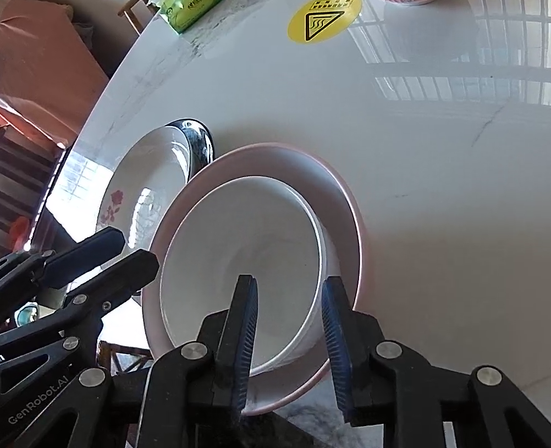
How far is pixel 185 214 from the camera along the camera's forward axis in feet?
0.71

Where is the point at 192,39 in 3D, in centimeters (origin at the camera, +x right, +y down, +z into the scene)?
(-14.5, -31.0, 50.4)

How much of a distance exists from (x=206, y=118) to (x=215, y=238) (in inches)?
8.54

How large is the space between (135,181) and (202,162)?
0.14 metres

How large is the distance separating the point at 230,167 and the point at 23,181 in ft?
9.55

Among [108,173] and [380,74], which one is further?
[108,173]

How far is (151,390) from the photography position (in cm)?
6.4

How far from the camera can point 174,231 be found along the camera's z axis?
8.55 inches

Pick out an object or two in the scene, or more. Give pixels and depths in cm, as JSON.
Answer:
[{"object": "white bowl", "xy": [241, 250], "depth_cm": 21.8}, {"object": "pink-rimmed bowl", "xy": [342, 206], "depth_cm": 15.4}]

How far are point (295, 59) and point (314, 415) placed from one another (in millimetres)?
330

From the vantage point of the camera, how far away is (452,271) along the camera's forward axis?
184 millimetres

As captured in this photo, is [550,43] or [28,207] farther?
[28,207]

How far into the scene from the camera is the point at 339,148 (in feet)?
0.85

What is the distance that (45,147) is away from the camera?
2154 mm

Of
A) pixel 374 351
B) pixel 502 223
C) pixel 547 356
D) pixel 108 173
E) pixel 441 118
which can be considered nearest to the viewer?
pixel 374 351

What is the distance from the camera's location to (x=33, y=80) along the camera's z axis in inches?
65.19

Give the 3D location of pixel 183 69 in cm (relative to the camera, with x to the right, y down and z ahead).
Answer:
(-14.5, -23.8, 47.3)

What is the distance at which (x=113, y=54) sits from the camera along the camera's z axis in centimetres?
216.5
